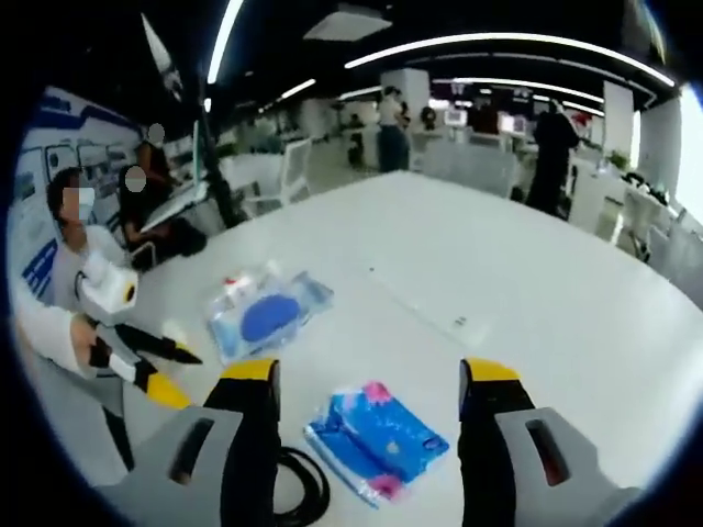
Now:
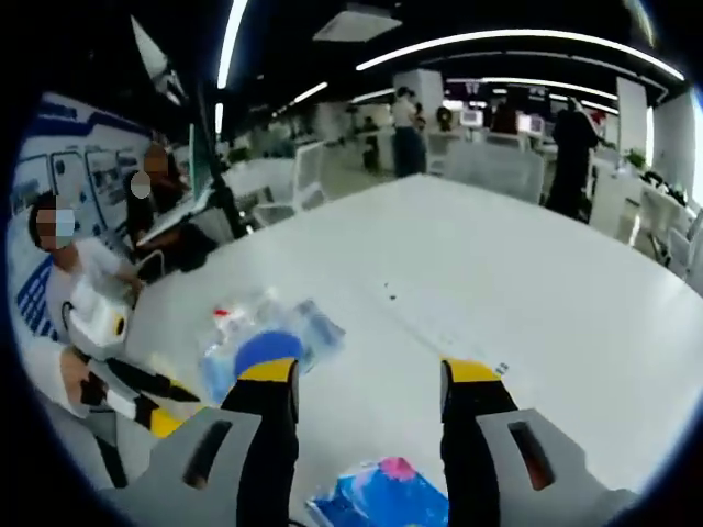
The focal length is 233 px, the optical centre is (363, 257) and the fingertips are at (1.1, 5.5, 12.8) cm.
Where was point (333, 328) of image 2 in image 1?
[324, 290]
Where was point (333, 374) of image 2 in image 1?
[325, 325]
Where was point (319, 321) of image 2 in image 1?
[312, 286]
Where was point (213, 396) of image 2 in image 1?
[223, 351]
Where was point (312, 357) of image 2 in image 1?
[307, 313]
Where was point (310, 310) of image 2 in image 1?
[305, 278]
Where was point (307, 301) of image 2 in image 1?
[302, 272]
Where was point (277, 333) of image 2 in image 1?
[277, 297]
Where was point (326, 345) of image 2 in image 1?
[319, 303]
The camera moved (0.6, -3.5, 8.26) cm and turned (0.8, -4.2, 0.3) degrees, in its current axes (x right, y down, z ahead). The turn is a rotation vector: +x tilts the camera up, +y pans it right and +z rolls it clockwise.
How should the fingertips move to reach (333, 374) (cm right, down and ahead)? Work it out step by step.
In image 1: (325, 325)
Lens distortion: too large to triangulate
Depth ≈ 25.8 cm
Right of the camera ≈ -3.8 cm
Down from the camera ≈ 14.4 cm
From the fingertips = (right, down, depth) - fingertips = (-3.8, 14.4, 25.8) - (1.1, 5.5, 12.8) = (-4.9, 8.9, 13.0) cm
Is that point where the fingertips would close? no
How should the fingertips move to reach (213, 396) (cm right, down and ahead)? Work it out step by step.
In image 1: (223, 351)
Lens distortion: too large to triangulate
Depth ≈ 21.3 cm
Right of the camera ≈ -19.4 cm
Down from the camera ≈ 18.1 cm
From the fingertips = (right, down, depth) - fingertips = (-19.4, 18.1, 21.3) - (1.1, 5.5, 12.8) = (-20.5, 12.6, 8.5) cm
Is that point where the fingertips would close? no
